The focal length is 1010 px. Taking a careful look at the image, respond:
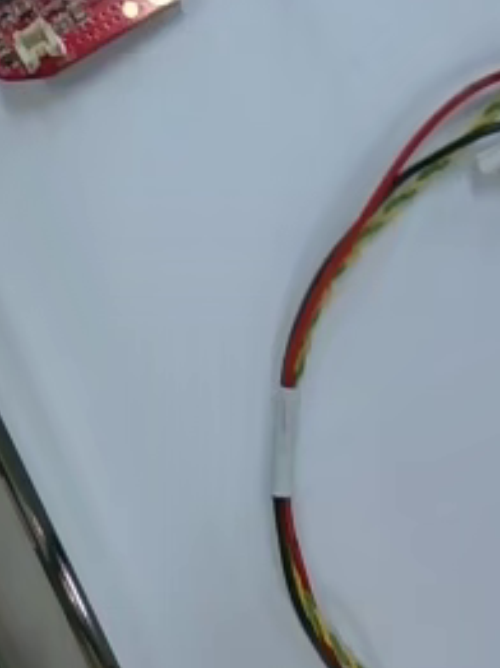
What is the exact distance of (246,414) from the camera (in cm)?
21.8

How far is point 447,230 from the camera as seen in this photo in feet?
0.696

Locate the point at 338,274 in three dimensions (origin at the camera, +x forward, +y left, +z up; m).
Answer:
(0.214, -0.018, 0.012)

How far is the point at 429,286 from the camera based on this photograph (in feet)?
0.700

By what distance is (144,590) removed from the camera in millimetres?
223

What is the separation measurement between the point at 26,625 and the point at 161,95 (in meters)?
0.114

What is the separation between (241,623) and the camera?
0.222m

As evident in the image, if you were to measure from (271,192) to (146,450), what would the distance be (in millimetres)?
61

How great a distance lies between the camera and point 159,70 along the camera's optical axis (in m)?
0.213

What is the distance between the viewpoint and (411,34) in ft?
0.687

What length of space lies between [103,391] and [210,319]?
2.8 centimetres

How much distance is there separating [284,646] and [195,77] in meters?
0.123

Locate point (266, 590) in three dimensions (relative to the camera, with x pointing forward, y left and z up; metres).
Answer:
(0.221, -0.004, -0.057)

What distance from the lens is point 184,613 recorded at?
0.223 meters

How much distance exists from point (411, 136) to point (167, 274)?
56 mm

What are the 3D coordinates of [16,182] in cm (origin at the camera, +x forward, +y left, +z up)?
(21.7, 4.9, 3.1)

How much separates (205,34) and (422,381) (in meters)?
0.082

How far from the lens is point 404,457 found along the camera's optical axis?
0.217 m
